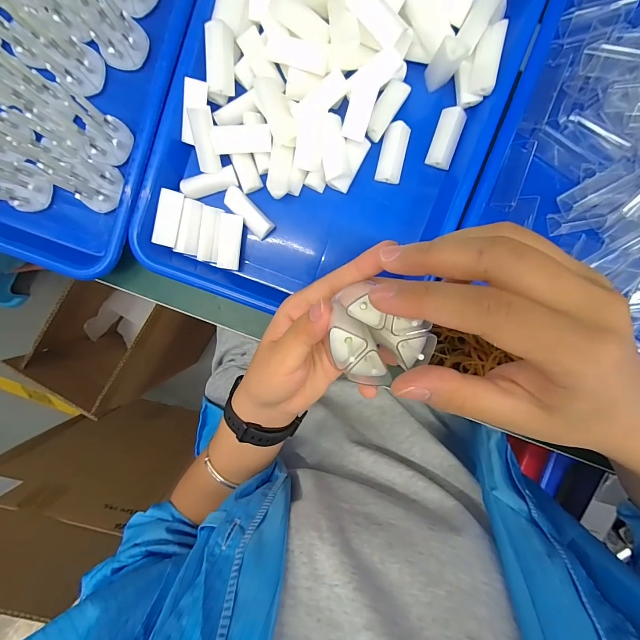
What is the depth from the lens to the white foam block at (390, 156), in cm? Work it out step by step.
Opposite edges: (400, 120), (386, 183)
True span parallel to the image plane ≈ 5.4 cm
Apparent span = √((400 - 386)² + (183 - 120)²) = 65 px
Focal length ≈ 350 px
Distance = focal length · true span / apparent span = 350 · 5.4 / 65 = 29.1 cm
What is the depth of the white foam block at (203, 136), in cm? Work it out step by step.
Opposite edges: (197, 107), (211, 173)
True span parallel to the image plane ≈ 5.3 cm
Apparent span = √((211 - 197)² + (173 - 107)²) = 67 px
Distance = focal length · true span / apparent span = 350 · 5.3 / 67 = 27.7 cm
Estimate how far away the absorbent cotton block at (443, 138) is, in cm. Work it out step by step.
Opposite edges: (457, 106), (436, 168)
True span parallel to the image plane ≈ 5.5 cm
Apparent span = √((457 - 436)² + (168 - 106)²) = 65 px
Distance = focal length · true span / apparent span = 350 · 5.5 / 65 = 29.6 cm
